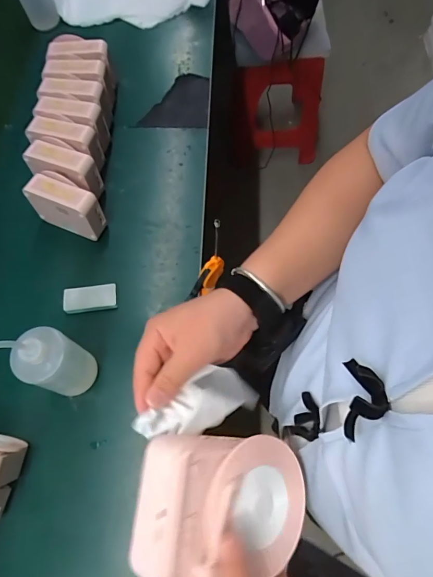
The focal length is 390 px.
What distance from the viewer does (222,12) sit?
1120 millimetres

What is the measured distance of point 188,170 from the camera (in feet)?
2.569

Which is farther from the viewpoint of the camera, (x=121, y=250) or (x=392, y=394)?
(x=121, y=250)

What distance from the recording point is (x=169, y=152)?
2.635ft

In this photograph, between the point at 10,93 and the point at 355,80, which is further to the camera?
the point at 355,80

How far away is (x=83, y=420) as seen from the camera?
0.600m

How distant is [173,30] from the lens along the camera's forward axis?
947 millimetres

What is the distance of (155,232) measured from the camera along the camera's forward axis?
2.411 ft

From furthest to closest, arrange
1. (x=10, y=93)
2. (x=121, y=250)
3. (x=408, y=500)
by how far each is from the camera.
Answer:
(x=10, y=93) > (x=121, y=250) > (x=408, y=500)

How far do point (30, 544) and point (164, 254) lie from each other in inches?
19.11

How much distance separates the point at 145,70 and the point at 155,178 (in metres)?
0.289

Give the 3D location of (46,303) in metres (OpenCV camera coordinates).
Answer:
(-0.305, 0.027, 0.691)

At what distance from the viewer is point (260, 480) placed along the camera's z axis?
0.304 meters

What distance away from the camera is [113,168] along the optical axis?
30.95 inches

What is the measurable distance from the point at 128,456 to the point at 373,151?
20.64 inches

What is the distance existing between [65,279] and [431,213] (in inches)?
24.03

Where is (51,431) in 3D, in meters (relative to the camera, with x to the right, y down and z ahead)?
(-0.253, 0.220, 0.593)

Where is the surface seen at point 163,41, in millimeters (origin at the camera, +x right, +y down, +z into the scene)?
(-129, -596, 930)

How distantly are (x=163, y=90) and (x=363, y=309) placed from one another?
0.794 metres

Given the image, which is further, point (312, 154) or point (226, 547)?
point (312, 154)

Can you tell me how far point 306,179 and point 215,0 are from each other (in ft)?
2.772

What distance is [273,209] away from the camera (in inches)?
69.73

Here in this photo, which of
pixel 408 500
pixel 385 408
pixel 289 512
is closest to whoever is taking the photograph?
pixel 408 500
